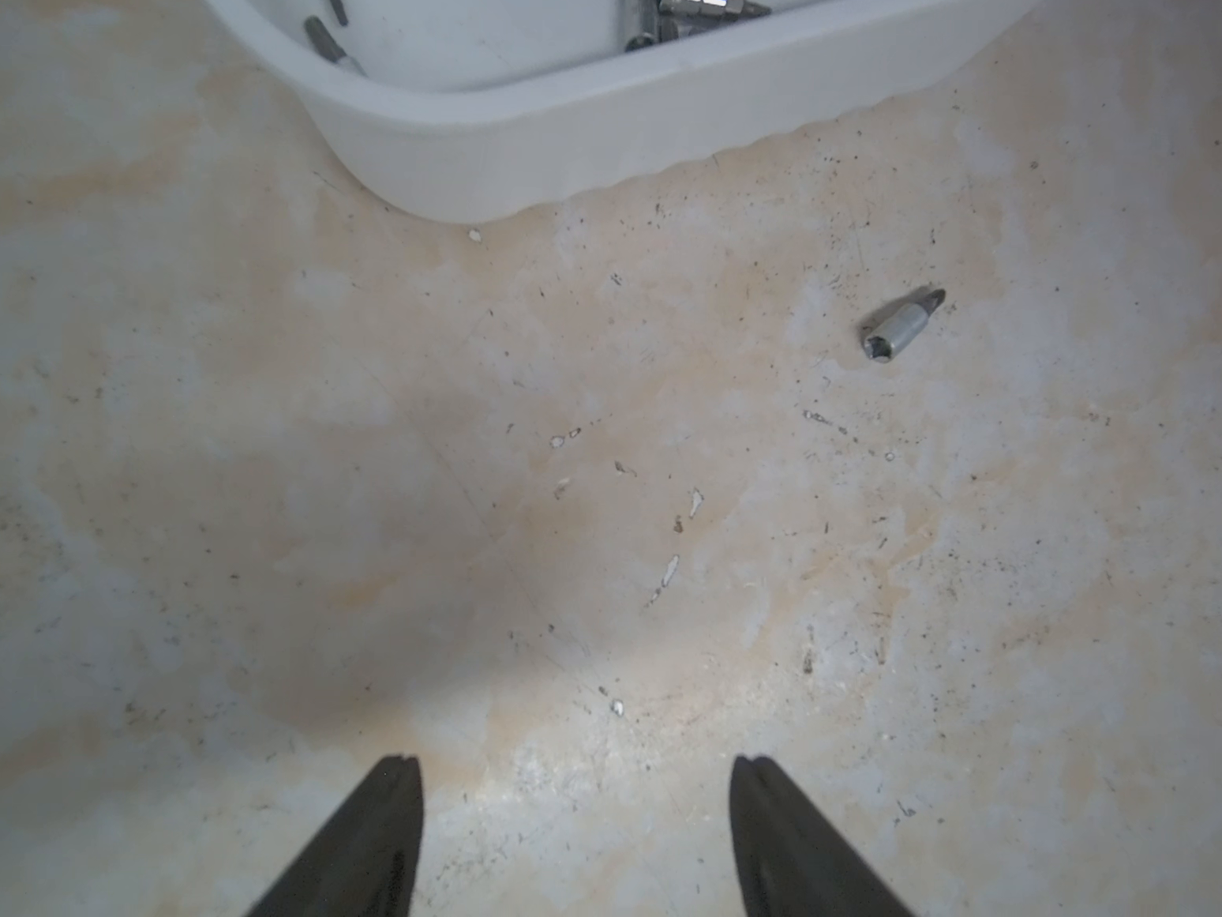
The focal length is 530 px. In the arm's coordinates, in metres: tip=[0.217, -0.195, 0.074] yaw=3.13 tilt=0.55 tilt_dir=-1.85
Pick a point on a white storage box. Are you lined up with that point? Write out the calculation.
White storage box: pixel (503, 112)
Where the gripper would land: (521, 656)
Offset right in the image ≈ -0.010 m
Offset up in the image ≈ 0.109 m
Image right, in the arm's axes = (cos(yaw), sin(yaw)) = (cos(3.13), sin(3.13)) = (-1.000, 0.012)
Image up, in the arm's axes = (-sin(yaw), cos(yaw)) = (-0.012, -1.000)
Move = offset right × image right + offset up × image up = -0.010 × (-1.000, 0.012) + 0.109 × (-0.012, -1.000) = (0.009, -0.109) m
Goal = tip + move = (0.217, -0.195) + (0.009, -0.109) = (0.226, -0.304) m
Distance to move = √(0.009² + (-0.109)²) = 0.109 m
Lined up (within 0.02 m)? 0.109 ≥ 0.02, so no
